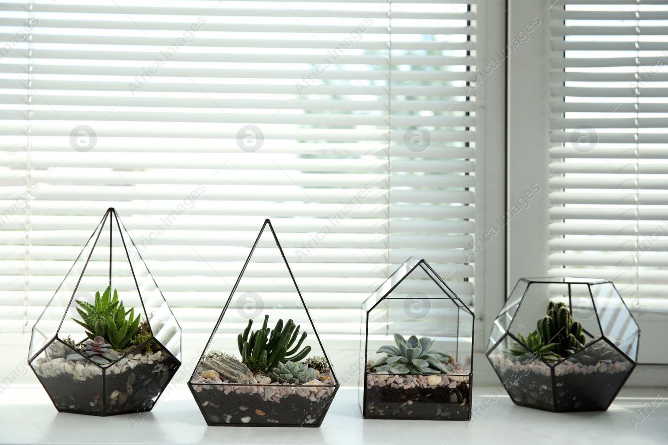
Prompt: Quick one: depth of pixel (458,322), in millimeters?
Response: About 867 millimeters

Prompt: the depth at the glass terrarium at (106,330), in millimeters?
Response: About 852 millimeters

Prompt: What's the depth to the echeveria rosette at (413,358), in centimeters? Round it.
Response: About 86 centimeters

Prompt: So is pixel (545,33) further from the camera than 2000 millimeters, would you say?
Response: No

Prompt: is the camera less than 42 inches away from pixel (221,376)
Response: Yes

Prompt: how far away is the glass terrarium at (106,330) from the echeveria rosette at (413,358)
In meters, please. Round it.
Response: About 0.37 meters

